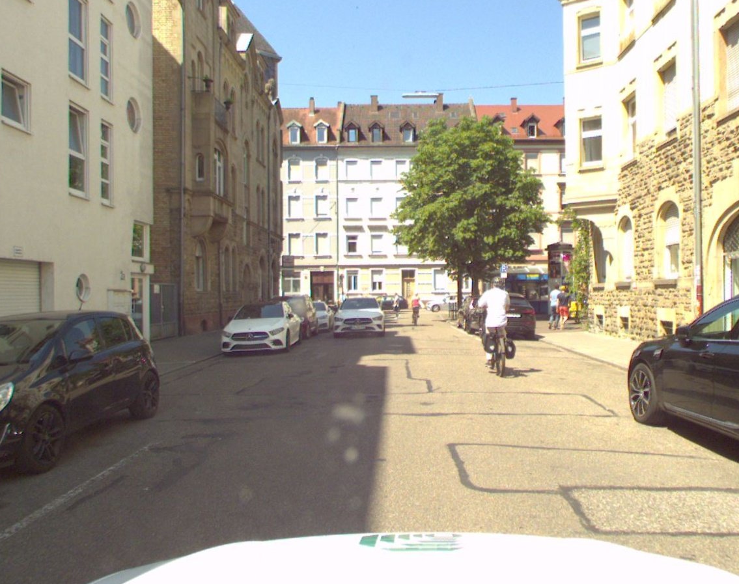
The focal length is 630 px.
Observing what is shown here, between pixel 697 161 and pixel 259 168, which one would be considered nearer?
pixel 697 161

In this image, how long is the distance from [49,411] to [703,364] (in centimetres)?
622

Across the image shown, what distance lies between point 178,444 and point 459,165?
26.8m

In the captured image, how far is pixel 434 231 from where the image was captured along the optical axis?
36800 millimetres

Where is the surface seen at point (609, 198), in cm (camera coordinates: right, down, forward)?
(802, -308, 2055)

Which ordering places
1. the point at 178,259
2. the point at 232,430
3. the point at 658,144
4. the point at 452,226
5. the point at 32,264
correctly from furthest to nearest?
the point at 452,226 → the point at 178,259 → the point at 658,144 → the point at 32,264 → the point at 232,430

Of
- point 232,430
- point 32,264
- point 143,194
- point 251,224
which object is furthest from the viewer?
point 251,224

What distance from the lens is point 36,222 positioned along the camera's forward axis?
14.0 meters

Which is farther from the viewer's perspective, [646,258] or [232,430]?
[646,258]

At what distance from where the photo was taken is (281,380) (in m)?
11.5

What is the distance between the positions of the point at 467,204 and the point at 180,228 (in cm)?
1514

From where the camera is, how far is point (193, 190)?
24204 mm

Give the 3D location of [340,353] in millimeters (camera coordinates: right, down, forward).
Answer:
(-671, 1553, 16198)

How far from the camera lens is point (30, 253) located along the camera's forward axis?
13801 millimetres

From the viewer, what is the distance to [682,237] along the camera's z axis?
1566 cm

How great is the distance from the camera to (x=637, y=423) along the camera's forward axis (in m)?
7.16

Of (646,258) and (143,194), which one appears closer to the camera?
(646,258)

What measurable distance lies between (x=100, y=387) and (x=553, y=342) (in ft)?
50.2

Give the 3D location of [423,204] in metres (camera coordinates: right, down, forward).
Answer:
(2.98, -4.63, 33.45)

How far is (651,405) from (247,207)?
28.9m

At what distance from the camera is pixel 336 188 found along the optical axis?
61.0 metres

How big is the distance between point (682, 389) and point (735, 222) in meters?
9.42

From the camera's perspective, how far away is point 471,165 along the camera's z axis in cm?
3088
